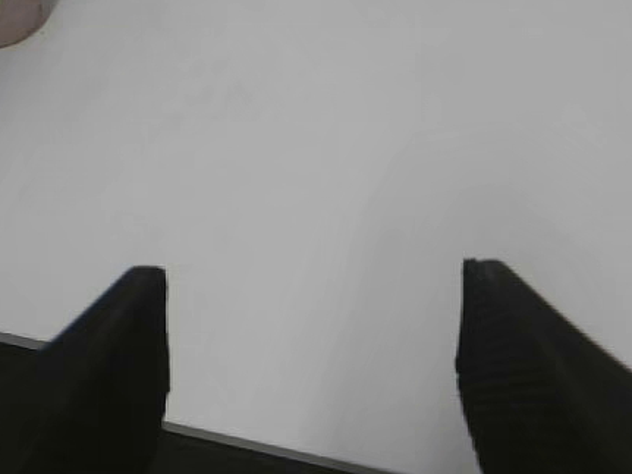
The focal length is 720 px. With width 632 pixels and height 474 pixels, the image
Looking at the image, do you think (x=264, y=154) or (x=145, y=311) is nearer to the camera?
(x=145, y=311)

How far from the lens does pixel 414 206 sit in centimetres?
40.8

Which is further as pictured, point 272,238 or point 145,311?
point 272,238

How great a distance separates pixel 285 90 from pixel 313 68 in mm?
26

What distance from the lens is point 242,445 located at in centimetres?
35.5

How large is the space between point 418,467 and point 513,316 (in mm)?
259

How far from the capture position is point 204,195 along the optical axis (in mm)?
411

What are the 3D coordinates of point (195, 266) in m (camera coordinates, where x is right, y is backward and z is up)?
(-0.064, -0.389, -0.015)

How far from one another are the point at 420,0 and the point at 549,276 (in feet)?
0.73

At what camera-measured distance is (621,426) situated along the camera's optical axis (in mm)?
75

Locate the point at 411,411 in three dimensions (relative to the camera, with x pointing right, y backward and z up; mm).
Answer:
(45, -350, -82)

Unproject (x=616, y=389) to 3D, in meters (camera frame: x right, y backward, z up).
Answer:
(0.033, -0.082, -0.017)

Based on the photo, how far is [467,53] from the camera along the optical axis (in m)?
0.47

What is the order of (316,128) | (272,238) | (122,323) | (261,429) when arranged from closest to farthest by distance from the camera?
(122,323), (261,429), (272,238), (316,128)

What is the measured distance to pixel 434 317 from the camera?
373 mm

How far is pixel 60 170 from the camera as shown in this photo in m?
0.42

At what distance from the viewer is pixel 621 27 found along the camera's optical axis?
1.571ft

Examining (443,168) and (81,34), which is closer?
(443,168)

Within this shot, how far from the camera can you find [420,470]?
13.32 inches

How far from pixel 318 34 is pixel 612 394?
0.43 metres

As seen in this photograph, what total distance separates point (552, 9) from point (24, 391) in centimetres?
48.3

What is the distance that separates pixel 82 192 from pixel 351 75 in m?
0.18

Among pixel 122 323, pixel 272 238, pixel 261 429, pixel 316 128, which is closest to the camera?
pixel 122 323
